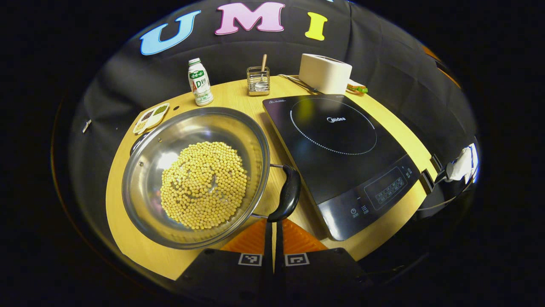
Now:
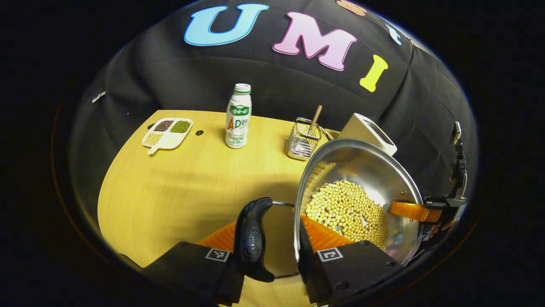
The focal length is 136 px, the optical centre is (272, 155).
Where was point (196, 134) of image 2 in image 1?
[173, 109]
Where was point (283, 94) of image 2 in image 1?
[238, 61]
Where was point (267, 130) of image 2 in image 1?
[231, 87]
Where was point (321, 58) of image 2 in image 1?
[259, 27]
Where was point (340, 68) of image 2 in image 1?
[281, 29]
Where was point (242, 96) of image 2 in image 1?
[195, 65]
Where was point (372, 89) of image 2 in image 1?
[321, 38]
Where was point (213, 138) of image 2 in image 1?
[187, 106]
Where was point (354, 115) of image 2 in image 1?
[304, 54]
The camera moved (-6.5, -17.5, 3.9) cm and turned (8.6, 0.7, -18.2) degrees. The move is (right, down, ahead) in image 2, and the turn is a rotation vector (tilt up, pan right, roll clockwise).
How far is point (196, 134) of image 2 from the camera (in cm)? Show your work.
Match in image 1: (173, 109)
Lens distortion: too large to triangulate
Estimated depth ≈ 40.0 cm
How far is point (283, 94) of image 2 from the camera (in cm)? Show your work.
Match in image 1: (238, 61)
Lens distortion: too large to triangulate
Estimated depth ≈ 57.5 cm
